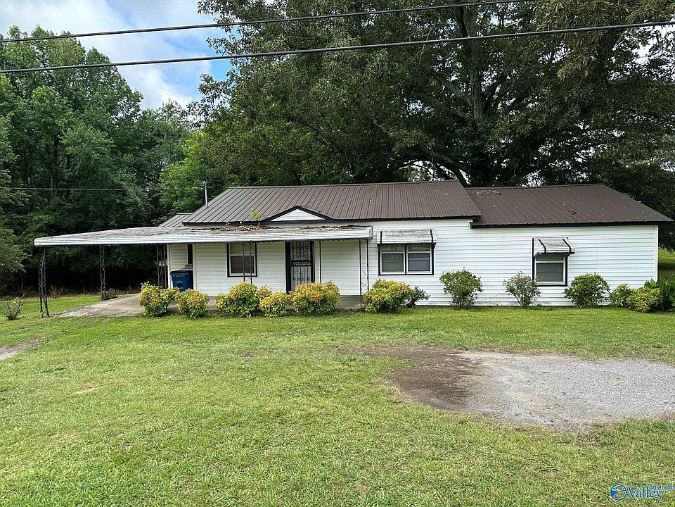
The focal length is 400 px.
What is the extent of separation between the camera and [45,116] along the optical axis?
80.1ft

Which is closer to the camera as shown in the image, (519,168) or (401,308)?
(401,308)

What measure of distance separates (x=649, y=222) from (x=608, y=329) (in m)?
5.42

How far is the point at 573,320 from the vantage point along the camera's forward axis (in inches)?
376

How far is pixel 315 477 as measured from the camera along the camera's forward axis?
125 inches

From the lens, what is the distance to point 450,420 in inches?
165

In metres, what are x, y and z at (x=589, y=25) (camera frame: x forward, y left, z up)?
(11.35, -7.10, 6.41)

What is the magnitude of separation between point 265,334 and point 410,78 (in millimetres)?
16005

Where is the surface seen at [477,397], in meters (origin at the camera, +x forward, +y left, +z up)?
(4.87, -1.70, -1.74)

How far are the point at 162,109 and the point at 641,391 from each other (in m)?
40.8

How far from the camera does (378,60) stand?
51.3ft

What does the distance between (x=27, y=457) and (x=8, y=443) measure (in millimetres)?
487

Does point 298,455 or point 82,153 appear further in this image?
point 82,153

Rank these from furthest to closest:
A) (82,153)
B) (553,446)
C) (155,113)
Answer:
(155,113), (82,153), (553,446)

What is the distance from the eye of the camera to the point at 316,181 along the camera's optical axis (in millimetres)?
22812

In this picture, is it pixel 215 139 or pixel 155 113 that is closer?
pixel 215 139

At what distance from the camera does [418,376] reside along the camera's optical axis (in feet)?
18.6

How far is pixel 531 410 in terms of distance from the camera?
4.45 meters

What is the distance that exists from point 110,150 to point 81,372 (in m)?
26.2

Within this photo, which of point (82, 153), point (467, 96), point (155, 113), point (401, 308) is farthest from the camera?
point (155, 113)

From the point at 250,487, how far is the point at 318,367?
3017 millimetres

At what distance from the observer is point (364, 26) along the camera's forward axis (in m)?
18.0

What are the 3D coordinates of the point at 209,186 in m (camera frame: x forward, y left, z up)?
(27.59, 8.74, 4.60)
